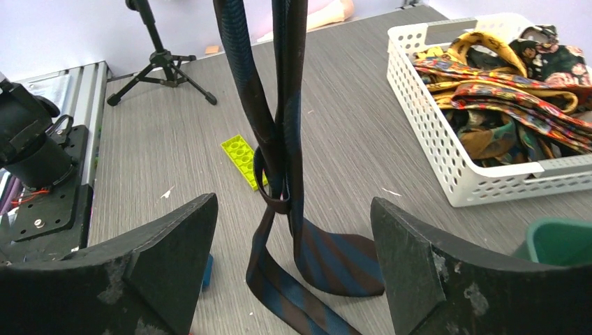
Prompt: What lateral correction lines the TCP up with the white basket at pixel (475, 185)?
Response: About 18.7 cm to the right.

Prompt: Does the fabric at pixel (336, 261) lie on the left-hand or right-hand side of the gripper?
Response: The answer is right.

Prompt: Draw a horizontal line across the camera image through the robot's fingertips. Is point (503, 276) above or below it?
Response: In the camera image, point (503, 276) is below the robot's fingertips.

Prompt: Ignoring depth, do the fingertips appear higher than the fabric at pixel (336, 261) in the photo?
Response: Yes.

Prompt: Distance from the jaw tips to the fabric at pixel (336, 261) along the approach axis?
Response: About 4.5 cm.

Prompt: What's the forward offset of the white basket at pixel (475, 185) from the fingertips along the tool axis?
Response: Approximately 10.3 cm.

